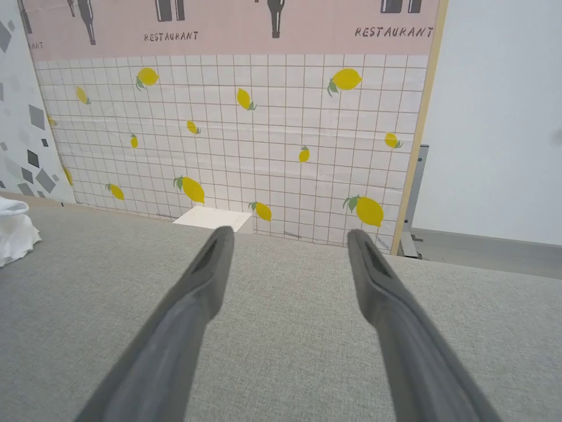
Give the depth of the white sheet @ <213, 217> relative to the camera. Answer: 37.3 in
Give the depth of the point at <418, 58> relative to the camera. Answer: 26.3 in
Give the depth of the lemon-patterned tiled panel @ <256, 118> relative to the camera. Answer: 32.7 in
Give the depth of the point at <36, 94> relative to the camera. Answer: 39.6 in
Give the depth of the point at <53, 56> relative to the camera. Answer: 36.4 in
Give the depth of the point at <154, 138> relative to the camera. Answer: 37.5 in
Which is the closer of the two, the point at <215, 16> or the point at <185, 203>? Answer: the point at <215, 16>
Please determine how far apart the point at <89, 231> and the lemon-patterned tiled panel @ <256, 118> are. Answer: 21.8 in
